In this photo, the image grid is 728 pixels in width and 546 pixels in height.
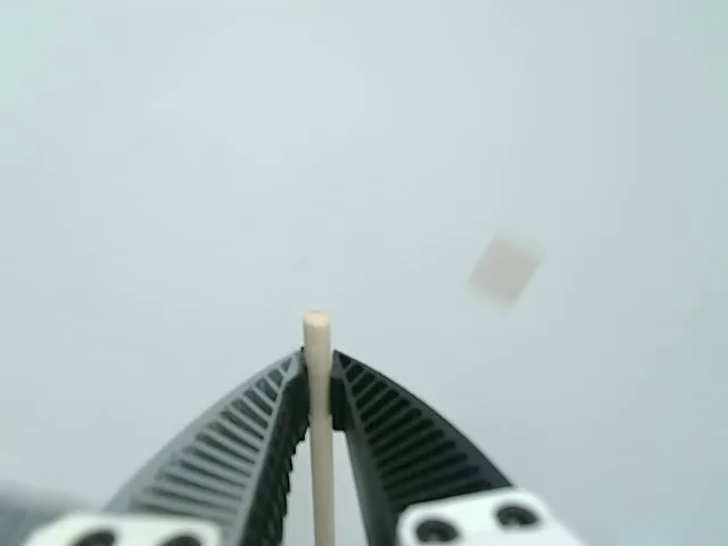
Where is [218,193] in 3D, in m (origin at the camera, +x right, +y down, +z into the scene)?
(-0.115, -0.064, 0.448)

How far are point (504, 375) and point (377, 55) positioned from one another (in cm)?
32.9

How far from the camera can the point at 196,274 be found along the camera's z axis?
0.467 meters

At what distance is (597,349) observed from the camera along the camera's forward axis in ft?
1.716

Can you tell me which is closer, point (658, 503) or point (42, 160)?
point (42, 160)

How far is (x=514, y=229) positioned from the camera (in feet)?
1.584

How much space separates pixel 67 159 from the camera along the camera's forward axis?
16.78 inches

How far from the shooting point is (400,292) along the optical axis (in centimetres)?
49.1

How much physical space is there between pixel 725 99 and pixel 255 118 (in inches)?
16.21

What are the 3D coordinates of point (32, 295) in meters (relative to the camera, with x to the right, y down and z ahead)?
(-0.283, 0.024, 0.459)

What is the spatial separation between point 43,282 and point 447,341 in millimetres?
374

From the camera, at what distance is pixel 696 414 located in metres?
0.555

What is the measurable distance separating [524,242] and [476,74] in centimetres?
15.9

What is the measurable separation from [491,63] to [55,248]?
0.404 m

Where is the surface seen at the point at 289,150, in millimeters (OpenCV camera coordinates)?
(-54, -100, 442)

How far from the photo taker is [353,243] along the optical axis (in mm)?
472

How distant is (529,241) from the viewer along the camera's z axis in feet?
1.596

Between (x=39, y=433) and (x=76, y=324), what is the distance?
0.116 m

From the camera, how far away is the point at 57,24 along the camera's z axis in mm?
391

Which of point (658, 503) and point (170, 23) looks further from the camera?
point (658, 503)
